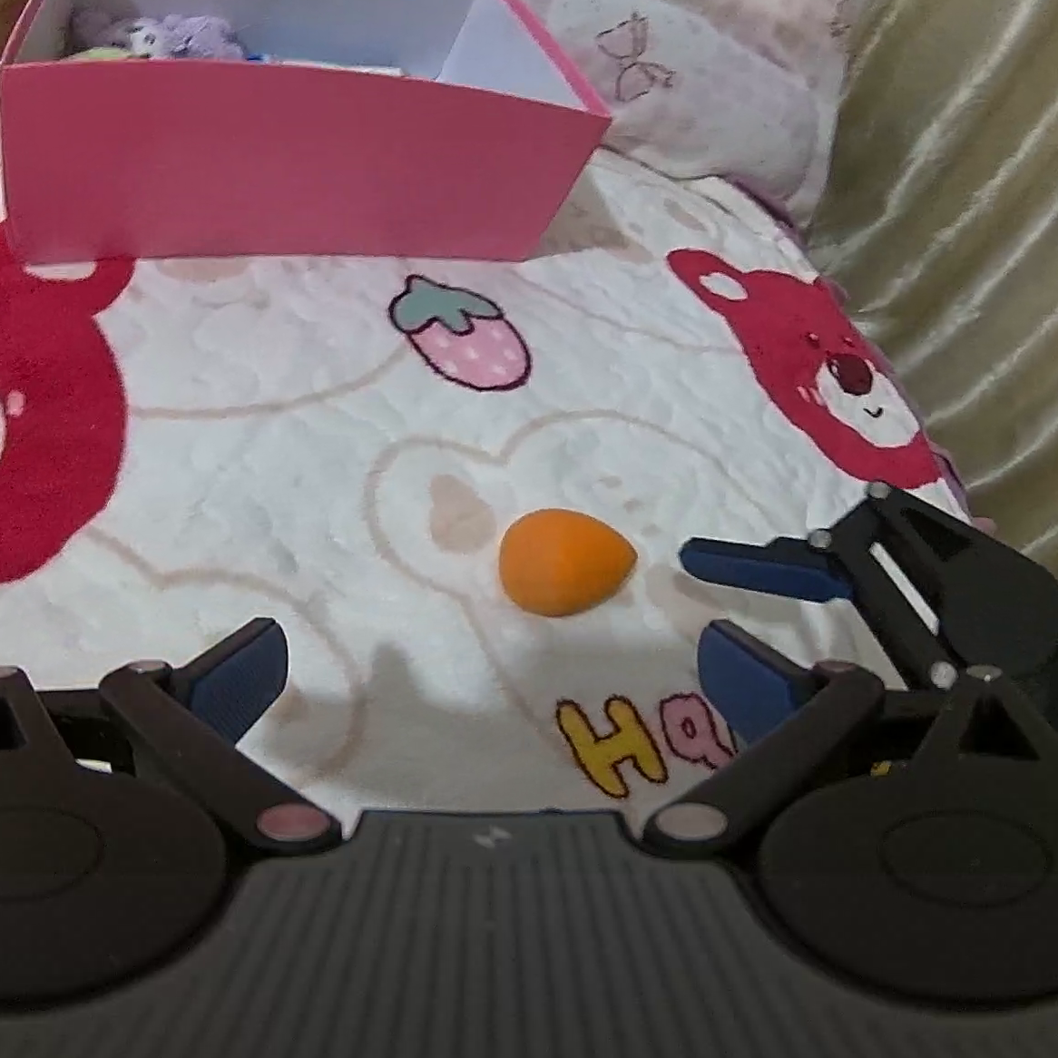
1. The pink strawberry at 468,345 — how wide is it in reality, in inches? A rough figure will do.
3 in
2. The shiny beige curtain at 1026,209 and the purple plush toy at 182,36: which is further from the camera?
the shiny beige curtain
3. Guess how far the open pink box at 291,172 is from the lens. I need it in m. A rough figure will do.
0.27 m
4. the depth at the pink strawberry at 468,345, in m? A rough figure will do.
0.32 m
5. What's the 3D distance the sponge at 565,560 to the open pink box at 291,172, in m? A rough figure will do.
0.20 m
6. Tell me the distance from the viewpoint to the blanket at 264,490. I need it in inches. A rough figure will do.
9 in
